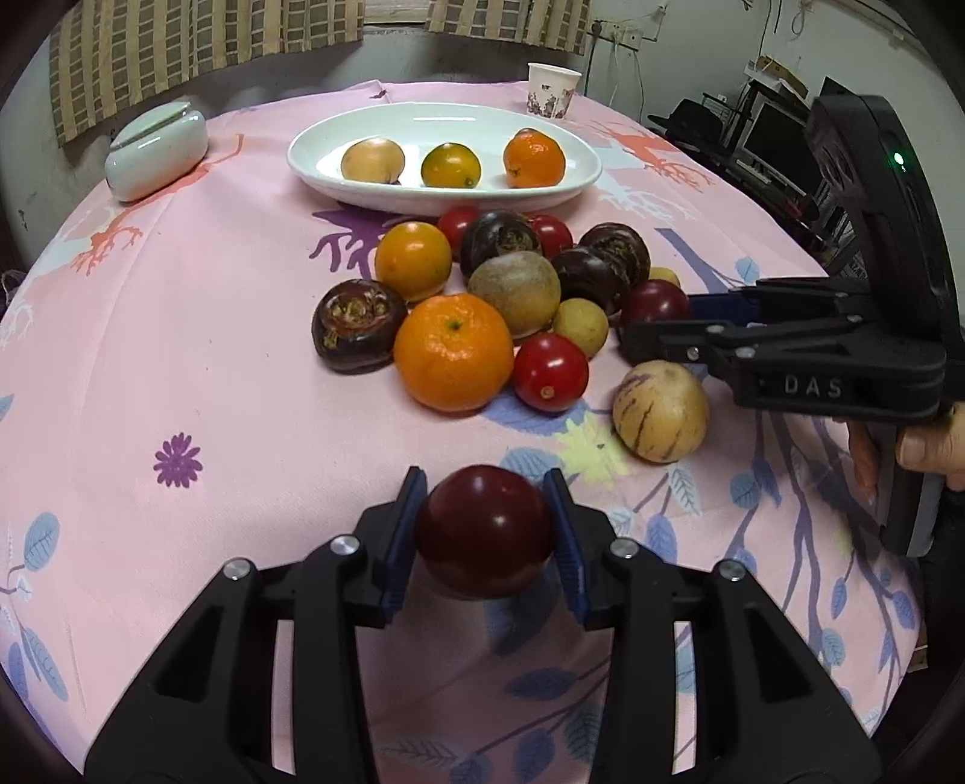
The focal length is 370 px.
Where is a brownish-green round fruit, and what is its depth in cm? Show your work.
Position in the image: (516, 293)
Endpoints: (491, 258), (550, 321)
Apparent span = sqrt((550 - 491)^2 + (321 - 258)^2) = 86 px
True span ≈ 3.7 cm
Distance = focal length * true span / apparent span = 370 * 3.7 / 86 = 15.9 cm
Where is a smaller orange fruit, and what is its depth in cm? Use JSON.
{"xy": [414, 260], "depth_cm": 15.7}
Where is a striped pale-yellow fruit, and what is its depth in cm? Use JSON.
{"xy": [659, 412], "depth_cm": 12.8}
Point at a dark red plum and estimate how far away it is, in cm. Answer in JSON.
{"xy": [484, 529], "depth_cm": 9.1}
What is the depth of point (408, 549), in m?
0.092
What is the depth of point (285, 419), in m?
0.133
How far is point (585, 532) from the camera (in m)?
0.087
